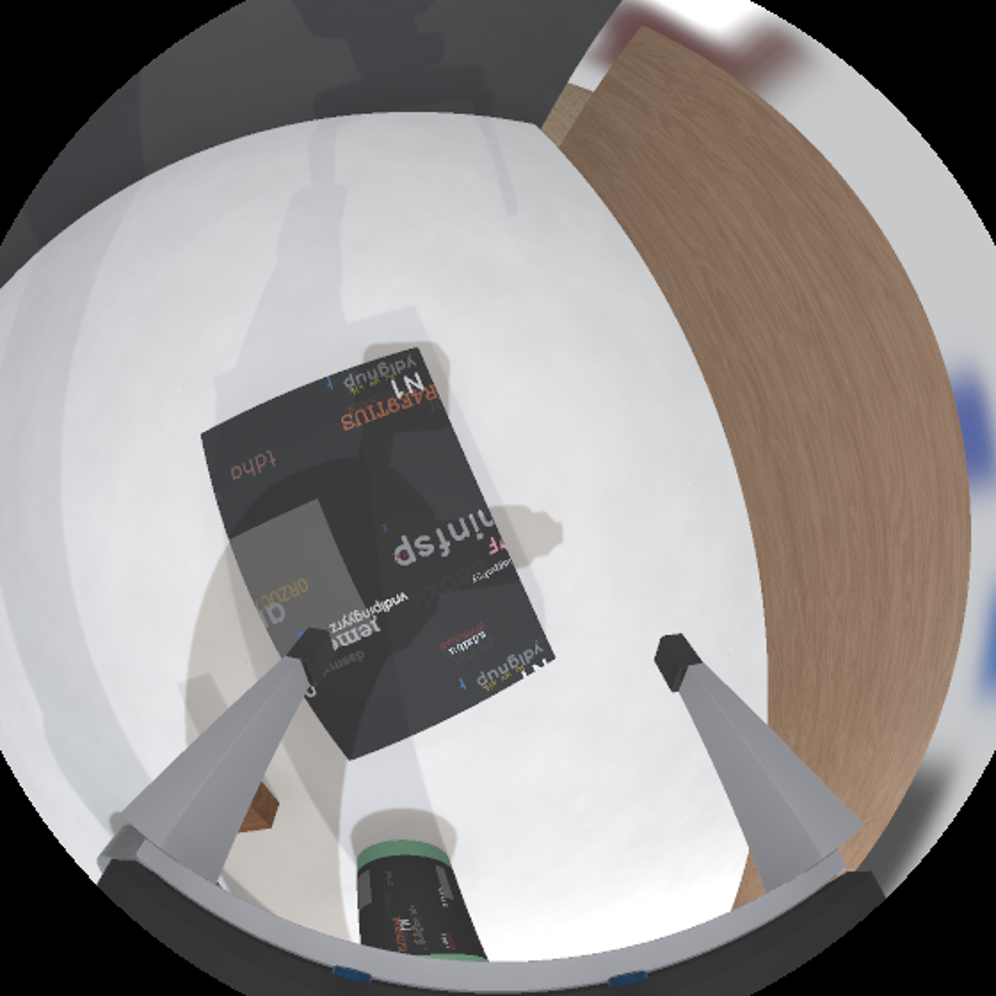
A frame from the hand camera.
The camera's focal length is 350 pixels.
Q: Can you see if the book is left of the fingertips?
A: yes
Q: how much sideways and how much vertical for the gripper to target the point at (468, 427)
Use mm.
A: left 16 millimeters, up 61 millimeters
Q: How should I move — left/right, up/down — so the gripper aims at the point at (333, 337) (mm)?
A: left 95 millimeters, up 118 millimeters
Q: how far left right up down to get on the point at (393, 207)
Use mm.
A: left 79 millimeters, up 239 millimeters
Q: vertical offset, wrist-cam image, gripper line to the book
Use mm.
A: up 8 millimeters
